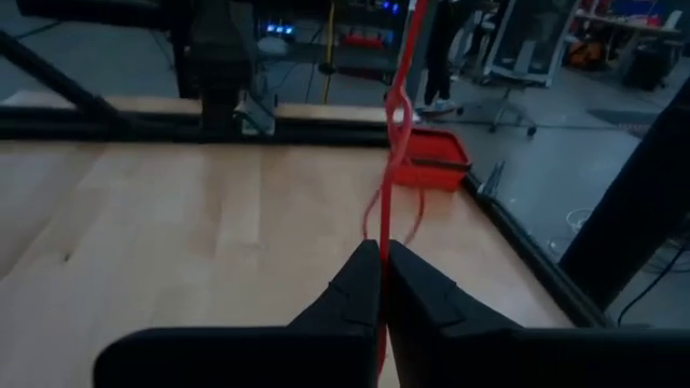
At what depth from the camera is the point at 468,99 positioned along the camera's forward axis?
129.86 inches

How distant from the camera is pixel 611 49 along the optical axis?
4.34m

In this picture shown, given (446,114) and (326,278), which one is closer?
(326,278)

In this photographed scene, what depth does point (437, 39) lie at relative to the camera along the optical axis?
2.45m

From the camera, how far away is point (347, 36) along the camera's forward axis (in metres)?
3.11

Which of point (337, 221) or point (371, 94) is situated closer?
point (337, 221)

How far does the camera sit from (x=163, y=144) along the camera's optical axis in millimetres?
510

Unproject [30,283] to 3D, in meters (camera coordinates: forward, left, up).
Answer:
(0.297, 0.273, -0.076)

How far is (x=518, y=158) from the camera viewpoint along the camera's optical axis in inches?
95.20

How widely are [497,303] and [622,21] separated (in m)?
5.23

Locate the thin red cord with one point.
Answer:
[401, 120]

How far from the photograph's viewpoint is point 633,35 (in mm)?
4123

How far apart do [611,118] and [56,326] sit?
4.29 metres

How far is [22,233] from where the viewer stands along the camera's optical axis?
0.34 m

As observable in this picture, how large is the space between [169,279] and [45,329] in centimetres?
9.1

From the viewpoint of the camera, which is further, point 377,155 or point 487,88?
point 487,88

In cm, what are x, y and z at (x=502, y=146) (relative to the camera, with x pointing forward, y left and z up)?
(255.2, -113.3, 36.1)

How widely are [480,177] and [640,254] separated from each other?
53.1cm
